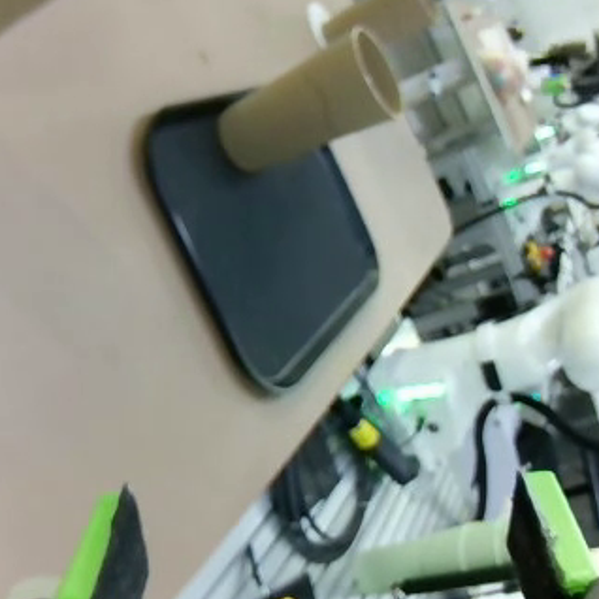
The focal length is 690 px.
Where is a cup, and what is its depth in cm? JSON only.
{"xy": [341, 89], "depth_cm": 55.2}
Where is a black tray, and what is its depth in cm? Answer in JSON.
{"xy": [275, 245], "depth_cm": 65.8}
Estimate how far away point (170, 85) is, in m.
0.598
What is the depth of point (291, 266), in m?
0.669
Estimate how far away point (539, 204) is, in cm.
245.9
